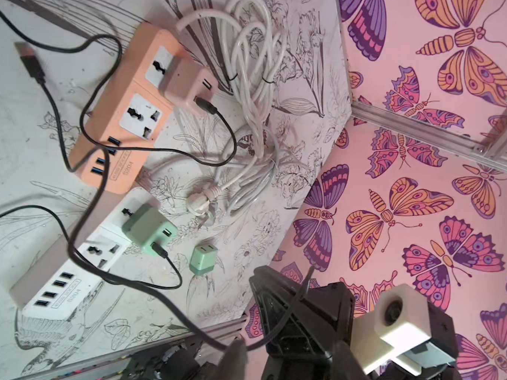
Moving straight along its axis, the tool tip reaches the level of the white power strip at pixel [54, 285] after 13.6 cm.
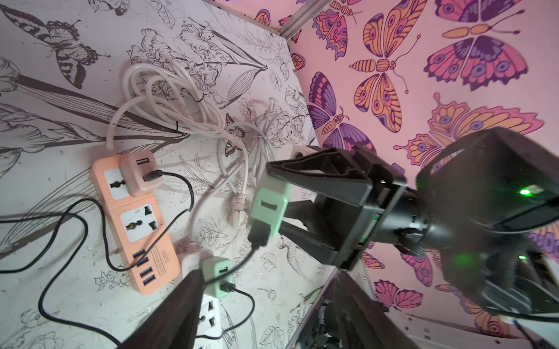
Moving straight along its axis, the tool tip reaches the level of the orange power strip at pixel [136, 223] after 12.2 cm.
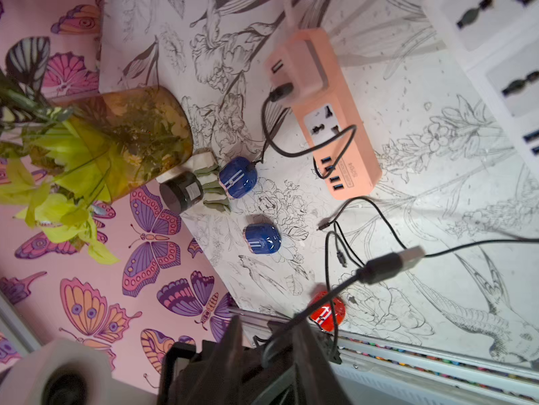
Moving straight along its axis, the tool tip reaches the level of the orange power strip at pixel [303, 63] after 14.5 cm.
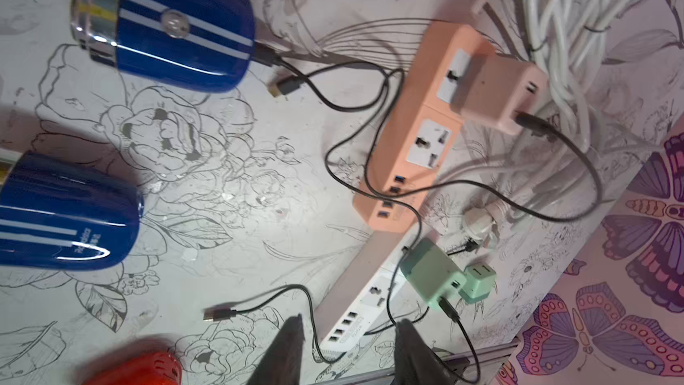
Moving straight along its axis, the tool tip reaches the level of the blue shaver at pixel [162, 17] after 7.2 cm.
